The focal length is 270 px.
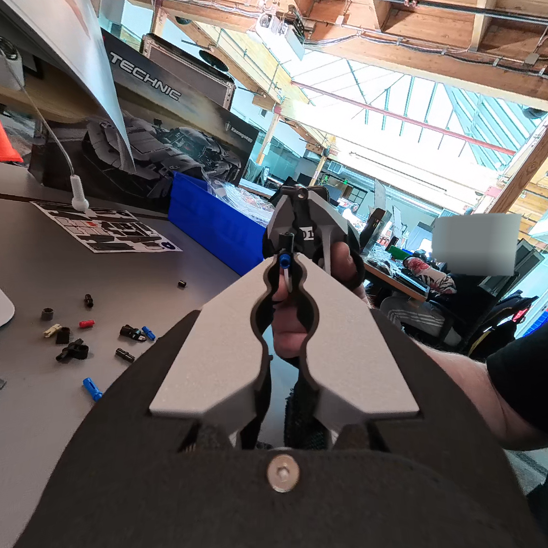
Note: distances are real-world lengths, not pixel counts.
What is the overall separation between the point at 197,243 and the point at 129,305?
284mm

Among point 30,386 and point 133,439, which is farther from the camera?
point 30,386

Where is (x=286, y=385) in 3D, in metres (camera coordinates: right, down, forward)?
(0.014, 0.119, 0.279)

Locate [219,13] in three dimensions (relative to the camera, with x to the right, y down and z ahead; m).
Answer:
(-0.939, -4.571, 5.081)

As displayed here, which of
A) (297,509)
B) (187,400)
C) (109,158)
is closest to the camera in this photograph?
(297,509)

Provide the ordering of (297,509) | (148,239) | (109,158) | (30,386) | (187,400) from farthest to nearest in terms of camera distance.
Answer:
(109,158) > (148,239) > (30,386) > (187,400) > (297,509)

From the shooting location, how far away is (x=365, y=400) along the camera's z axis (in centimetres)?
6.3

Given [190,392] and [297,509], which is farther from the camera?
[190,392]

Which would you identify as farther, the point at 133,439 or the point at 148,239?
the point at 148,239

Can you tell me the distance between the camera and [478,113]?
455.9cm

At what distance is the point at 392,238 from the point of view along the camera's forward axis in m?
2.898

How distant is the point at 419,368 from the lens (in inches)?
2.78

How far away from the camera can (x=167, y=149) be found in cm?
57.8

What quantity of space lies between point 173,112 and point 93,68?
0.355 m

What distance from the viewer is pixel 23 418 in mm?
159

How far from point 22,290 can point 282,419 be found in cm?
25.8

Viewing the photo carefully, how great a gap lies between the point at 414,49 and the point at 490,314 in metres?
3.684

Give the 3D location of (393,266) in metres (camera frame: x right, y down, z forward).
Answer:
(0.932, -0.046, 2.071)

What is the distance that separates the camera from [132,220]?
514 millimetres

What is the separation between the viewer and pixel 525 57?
9.972 ft

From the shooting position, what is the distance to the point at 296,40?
4.107m

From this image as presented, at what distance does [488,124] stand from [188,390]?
20.647 ft
